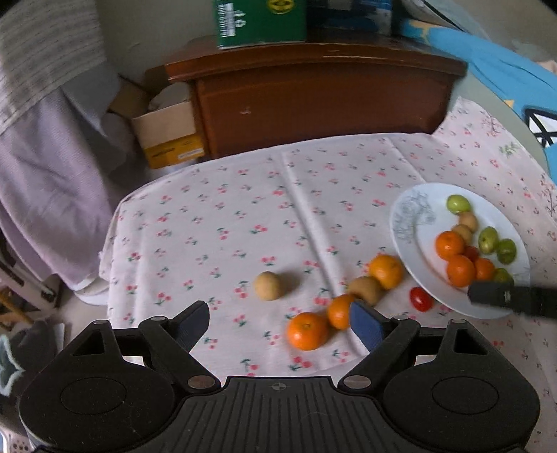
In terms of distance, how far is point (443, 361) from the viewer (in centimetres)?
6.0

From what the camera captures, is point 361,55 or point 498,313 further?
point 361,55

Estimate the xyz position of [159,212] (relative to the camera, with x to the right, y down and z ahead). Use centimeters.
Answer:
(-16.0, -2.0, 33.2)

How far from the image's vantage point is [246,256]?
0.280m

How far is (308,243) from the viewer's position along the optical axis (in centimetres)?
28.6

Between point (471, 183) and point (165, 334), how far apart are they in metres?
0.458

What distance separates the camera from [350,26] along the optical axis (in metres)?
0.456

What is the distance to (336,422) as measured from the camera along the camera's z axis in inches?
1.74

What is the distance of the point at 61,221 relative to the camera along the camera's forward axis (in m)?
0.404

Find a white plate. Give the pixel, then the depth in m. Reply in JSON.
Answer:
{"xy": [493, 215], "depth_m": 0.283}

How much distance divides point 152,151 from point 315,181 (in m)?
0.363

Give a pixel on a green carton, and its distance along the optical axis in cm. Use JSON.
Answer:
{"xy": [260, 19], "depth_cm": 25.9}

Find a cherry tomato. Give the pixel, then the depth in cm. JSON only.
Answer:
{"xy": [421, 299], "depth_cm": 21.7}

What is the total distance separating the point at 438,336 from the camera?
0.077 metres

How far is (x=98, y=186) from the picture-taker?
0.420 metres

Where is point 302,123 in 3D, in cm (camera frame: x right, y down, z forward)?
(3.8, -16.3, 39.5)

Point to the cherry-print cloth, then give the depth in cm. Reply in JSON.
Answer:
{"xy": [243, 207], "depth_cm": 32.9}

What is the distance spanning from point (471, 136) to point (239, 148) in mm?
410

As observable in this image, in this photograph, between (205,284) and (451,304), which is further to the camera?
(205,284)

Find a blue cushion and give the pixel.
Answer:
[510,83]

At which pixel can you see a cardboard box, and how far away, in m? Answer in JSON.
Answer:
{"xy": [165, 133], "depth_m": 0.473}

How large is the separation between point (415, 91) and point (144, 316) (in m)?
0.515

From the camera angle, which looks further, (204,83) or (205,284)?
(204,83)
